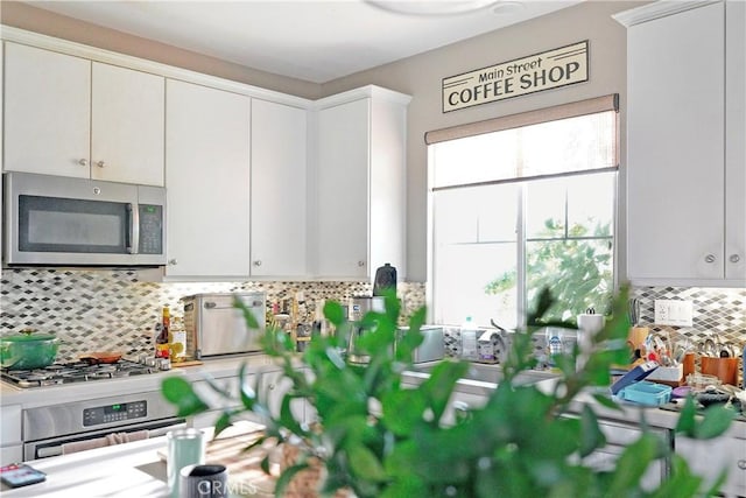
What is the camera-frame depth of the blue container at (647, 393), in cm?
229.5
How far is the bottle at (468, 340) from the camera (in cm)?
351.6
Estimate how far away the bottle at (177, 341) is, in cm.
334.0
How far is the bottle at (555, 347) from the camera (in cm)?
313.3
